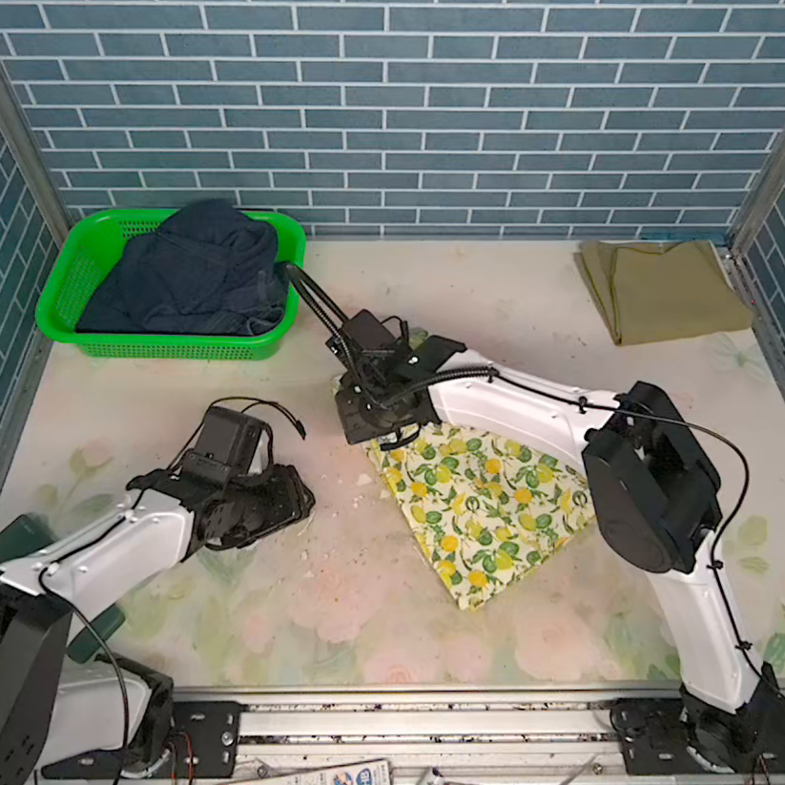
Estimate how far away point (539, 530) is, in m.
0.895
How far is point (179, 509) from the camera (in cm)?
61.5
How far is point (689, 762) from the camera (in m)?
0.738
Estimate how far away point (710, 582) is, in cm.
58.7
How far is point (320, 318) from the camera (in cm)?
75.8
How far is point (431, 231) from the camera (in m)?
1.278
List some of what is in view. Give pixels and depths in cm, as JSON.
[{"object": "olive green skirt", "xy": [674, 289], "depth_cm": 115.4}, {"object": "dark navy skirt", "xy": [212, 268], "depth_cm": 110.9}]
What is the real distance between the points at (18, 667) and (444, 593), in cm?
53.5
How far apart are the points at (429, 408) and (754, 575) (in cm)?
51.4
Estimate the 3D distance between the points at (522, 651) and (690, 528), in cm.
34.7
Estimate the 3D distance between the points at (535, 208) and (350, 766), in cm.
87.6
